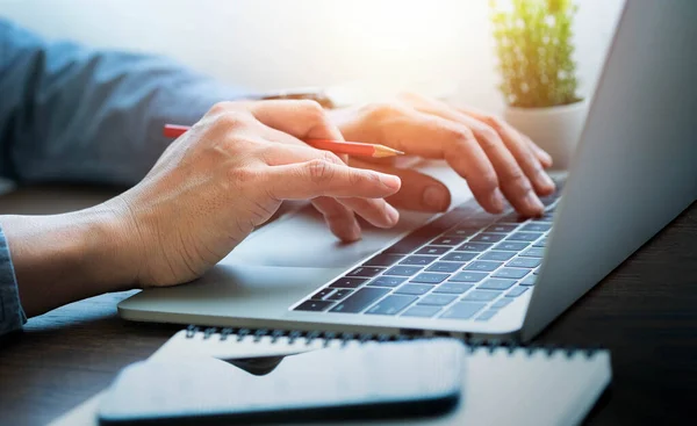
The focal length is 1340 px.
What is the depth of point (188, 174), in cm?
78.6
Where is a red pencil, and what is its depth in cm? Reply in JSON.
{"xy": [314, 143], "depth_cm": 84.3}
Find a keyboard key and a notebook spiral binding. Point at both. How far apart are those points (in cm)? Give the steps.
Keyboard key: at (360, 300), depth ~ 69.7 cm
Notebook spiral binding: at (371, 336), depth ~ 65.2 cm
Difference across the image ~ 1.5 cm
Depth difference = 69.7 - 65.2 = 4.5 cm
Total distance = sqrt(difference across the image**2 + depth difference**2) = sqrt(1.5**2 + 4.5**2) = 4.7 cm
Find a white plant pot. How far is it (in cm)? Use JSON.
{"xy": [552, 129], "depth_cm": 100.9}
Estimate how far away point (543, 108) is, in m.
1.019
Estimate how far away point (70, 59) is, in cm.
117.2
